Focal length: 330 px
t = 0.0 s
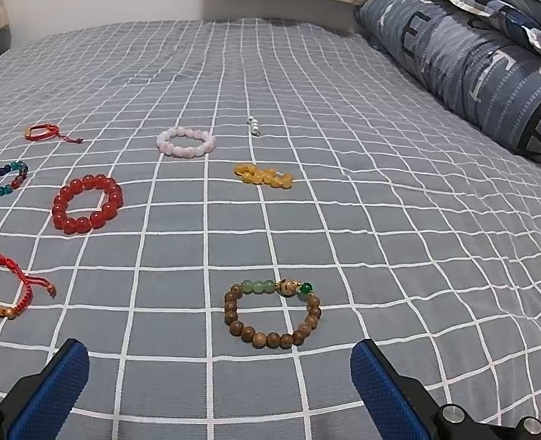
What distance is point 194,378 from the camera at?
6.2 in or so.

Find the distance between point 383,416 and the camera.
It's roughly 3.2 in from the lens.

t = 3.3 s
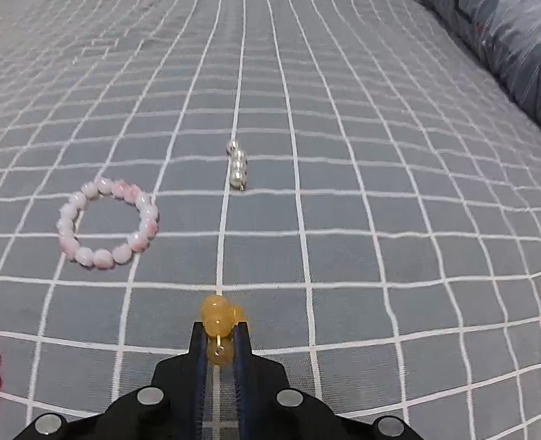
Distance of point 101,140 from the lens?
10.1 in or so.

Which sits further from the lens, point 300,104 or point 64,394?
That's point 300,104.

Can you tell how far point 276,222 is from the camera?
Estimated at 8.3 in.

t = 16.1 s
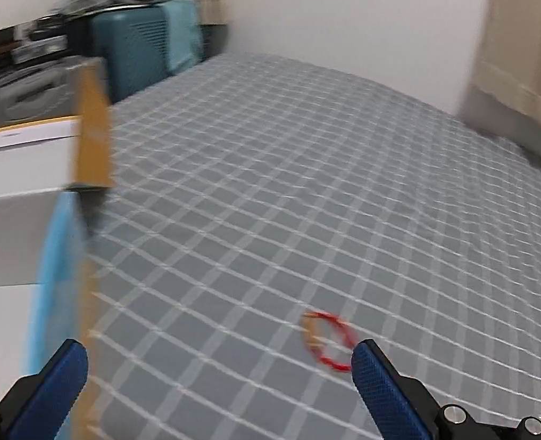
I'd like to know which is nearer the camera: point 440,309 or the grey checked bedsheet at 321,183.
The nearer one is point 440,309.

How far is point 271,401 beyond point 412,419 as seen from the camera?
Depth difference is 7.2 in.

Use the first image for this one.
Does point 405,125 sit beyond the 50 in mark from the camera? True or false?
false

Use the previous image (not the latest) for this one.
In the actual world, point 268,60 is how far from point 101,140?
Best guess: 9.7 in.

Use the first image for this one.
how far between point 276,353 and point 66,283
About 6.2 in.

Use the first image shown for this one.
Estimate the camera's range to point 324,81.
It's 28.3 in away.

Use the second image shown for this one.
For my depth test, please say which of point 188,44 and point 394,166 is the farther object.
That's point 188,44.

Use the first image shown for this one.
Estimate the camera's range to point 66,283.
About 7.9 in.

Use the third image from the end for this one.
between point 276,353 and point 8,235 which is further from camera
That would be point 8,235.

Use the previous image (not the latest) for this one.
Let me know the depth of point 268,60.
Roughly 15.6 in from the viewpoint.

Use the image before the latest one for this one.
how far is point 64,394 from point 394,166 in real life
Just about 11.3 in.

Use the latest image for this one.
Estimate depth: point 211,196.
I'd estimate 18.9 in.

